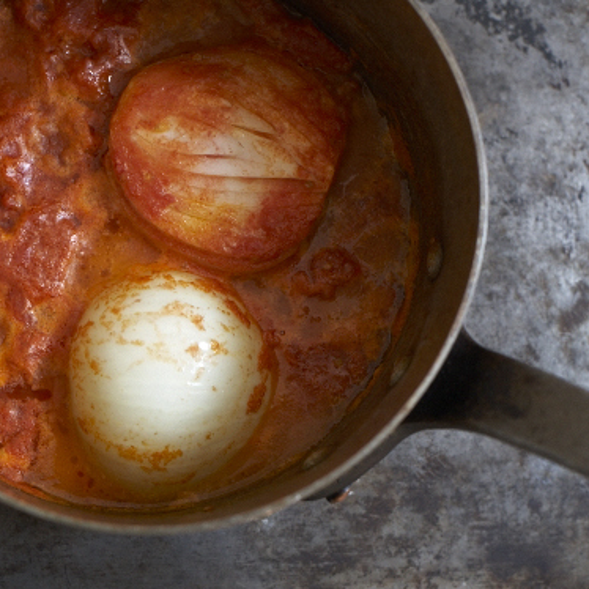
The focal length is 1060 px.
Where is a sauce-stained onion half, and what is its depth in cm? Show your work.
Position in the image: (229, 153)
Edge pixels: (115, 115), (326, 188)
Apparent span = √((326 - 115)² + (188 - 115)²) = 223 px
Actual span ≈ 7.2 cm
Distance = focal length × actual span / apparent span = 1060 × 7.2 / 223 = 34.2 cm
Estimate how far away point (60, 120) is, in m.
0.342
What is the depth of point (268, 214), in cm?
34.3
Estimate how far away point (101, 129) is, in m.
0.345
